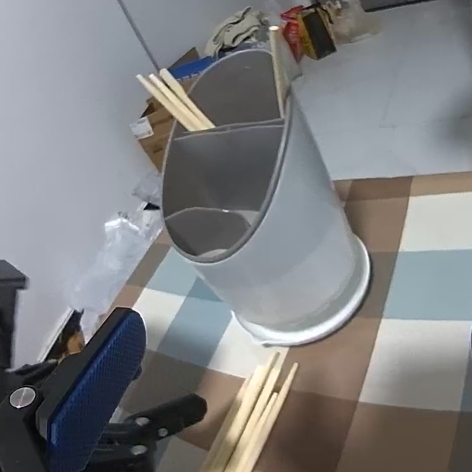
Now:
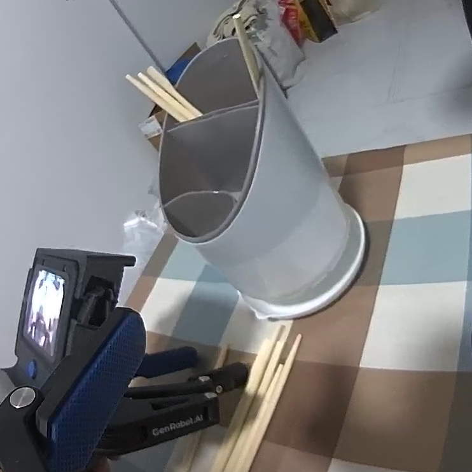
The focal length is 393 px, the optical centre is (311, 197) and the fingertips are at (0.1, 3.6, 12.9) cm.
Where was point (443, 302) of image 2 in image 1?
[447, 340]
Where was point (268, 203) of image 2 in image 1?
[283, 227]
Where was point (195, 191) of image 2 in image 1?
[201, 207]
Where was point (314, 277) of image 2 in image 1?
[317, 305]
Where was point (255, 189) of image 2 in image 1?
[272, 212]
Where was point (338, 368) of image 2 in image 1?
[336, 401]
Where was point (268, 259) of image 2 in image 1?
[274, 284]
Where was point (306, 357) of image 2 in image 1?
[302, 387]
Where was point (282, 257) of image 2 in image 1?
[289, 283]
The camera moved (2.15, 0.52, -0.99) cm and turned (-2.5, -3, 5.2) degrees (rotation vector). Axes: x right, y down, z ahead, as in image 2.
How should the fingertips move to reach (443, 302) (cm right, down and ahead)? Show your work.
In image 1: (447, 340)
Lens distortion: too large to triangulate
Depth ≈ 23.6 cm
Right of the camera ≈ 8.5 cm
Down from the camera ≈ 6.7 cm
Offset = (right, down, depth) - fingertips = (8.5, 6.7, 23.6) - (0.1, 3.6, 12.9) = (8.4, 3.1, 10.7) cm
Between the fingers? no
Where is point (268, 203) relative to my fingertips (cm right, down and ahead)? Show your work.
In image 1: (283, 227)
Lens distortion: small
Corrected for the turn = (283, 227) rotated by (2.5, 3, -5.2) degrees = (306, 211)
Shift in x = 306 - 268 = 38 px
Pixels from centre = 306 - 311 = -5 px
Depth = (focal length * move right - pixels from centre * move ahead) / shift = (393 * 2.15 - (-5) * (-0.99)) / 38 = (844.95 - 4.95) / 38 = 840 / 38 = 22.1 cm
Right of the camera = (x - centre x) * depth / focal length = (268 - 311) * 22.1 / 393 = -2.4 cm
Down from the camera = (y - centre y) * depth / focal length = (203 - 197) * 22.1 / 393 = 0.3 cm
Offset = (right, down, depth) - fingertips = (-2.4, 0.3, 22.1) - (0.1, 3.6, 12.9) = (-2.5, -3.3, 9.2) cm
Between the fingers? no
